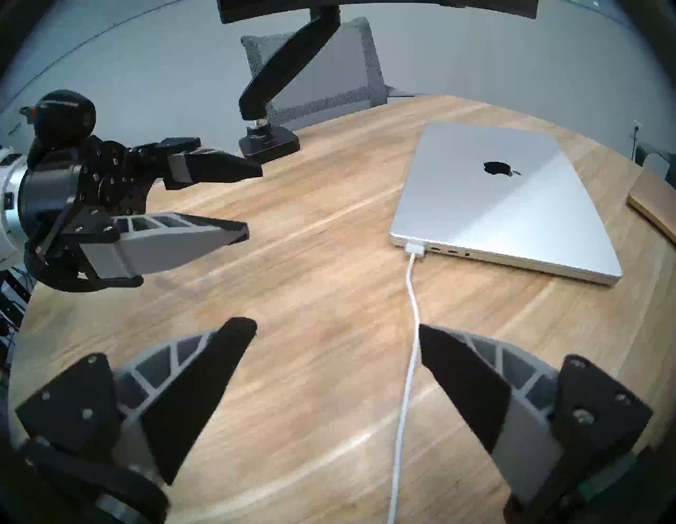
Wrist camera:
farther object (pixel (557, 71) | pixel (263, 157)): Pixel (557, 71).
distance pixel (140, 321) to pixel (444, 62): 257.9 cm.
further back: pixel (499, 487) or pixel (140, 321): Pixel (140, 321).
